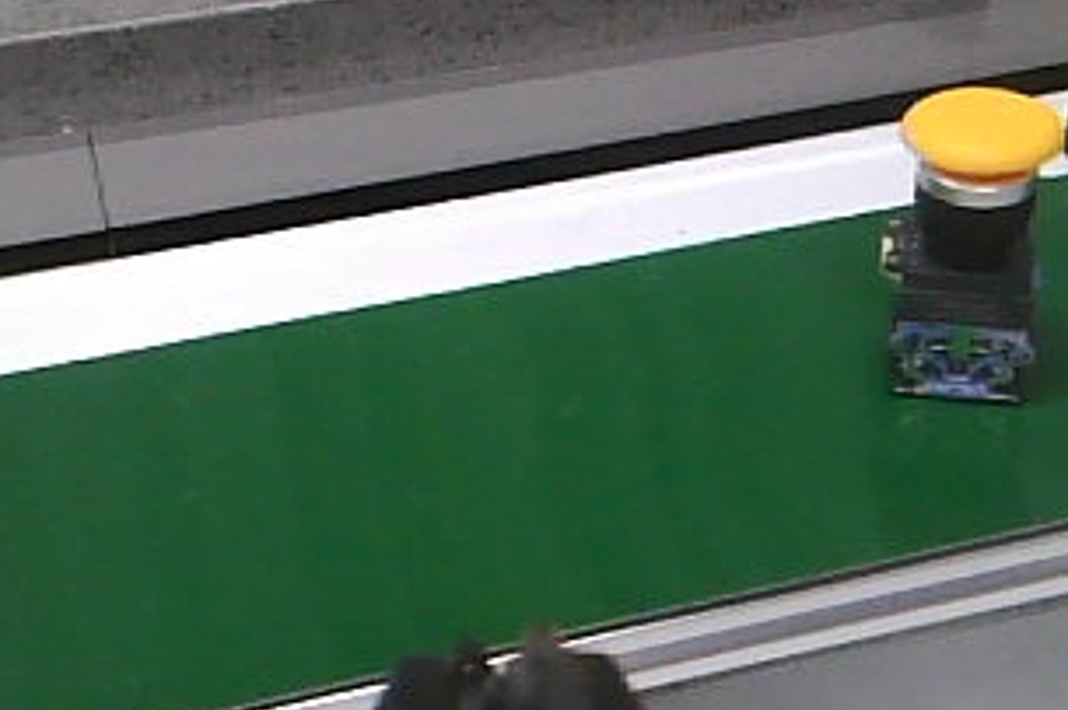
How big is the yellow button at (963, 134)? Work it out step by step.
Real span: about 3.8 cm
Endpoints: (905, 134), (1062, 134)
Span in pixels = 1062 - 905 = 157 px
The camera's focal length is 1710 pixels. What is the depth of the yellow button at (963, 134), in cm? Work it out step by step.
Depth = focal length * real span / span in pixels = 1710 * 3.8 / 157 = 41.4 cm
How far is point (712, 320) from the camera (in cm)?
48.4
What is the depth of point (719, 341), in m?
0.476
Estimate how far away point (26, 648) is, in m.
0.394
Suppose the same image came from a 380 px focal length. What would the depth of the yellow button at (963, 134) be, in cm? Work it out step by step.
Depth = focal length * real span / span in pixels = 380 * 3.8 / 157 = 9.2 cm
